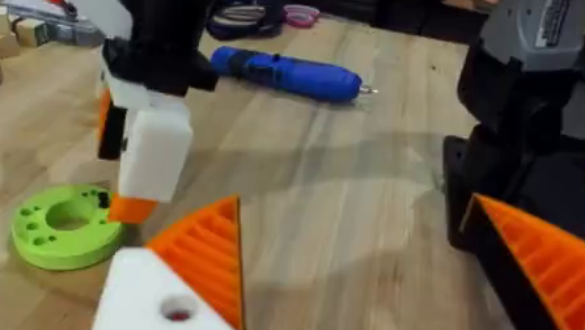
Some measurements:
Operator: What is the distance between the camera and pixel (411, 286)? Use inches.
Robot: 15.4 inches
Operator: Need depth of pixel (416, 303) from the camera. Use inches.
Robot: 14.8 inches
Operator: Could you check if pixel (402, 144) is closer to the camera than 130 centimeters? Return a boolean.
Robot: true
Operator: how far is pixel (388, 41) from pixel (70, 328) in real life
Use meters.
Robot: 0.739 meters
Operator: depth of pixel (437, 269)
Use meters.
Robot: 0.412 meters
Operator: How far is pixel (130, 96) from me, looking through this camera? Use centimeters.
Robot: 27.4 centimeters
